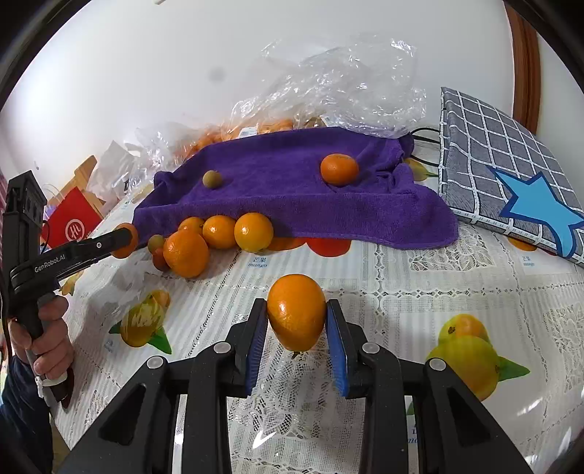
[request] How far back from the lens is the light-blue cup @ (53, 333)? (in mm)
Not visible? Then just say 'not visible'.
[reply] not visible
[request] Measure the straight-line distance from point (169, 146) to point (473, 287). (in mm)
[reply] 543 mm
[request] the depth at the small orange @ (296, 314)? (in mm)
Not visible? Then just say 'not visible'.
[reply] 104 mm
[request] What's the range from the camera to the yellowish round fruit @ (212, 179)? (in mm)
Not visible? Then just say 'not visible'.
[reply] 287 mm
